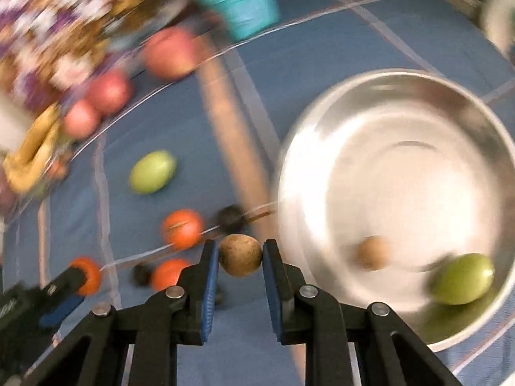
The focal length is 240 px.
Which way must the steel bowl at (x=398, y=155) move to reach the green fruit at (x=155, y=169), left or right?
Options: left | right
left
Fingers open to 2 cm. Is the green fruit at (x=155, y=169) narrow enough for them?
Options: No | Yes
No
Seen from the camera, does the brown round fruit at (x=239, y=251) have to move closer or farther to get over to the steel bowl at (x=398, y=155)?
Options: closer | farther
farther
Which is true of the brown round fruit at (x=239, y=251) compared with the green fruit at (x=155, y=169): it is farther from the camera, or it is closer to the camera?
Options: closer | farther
closer
